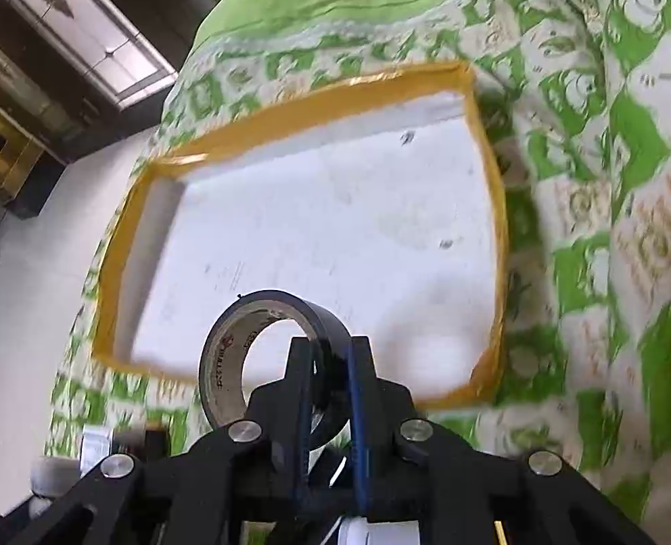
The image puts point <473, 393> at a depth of 15 cm.
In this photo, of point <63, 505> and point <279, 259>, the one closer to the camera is point <63, 505>.
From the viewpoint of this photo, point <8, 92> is 172 cm away.
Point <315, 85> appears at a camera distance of 29 cm.
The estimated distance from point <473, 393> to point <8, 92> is 276 cm.
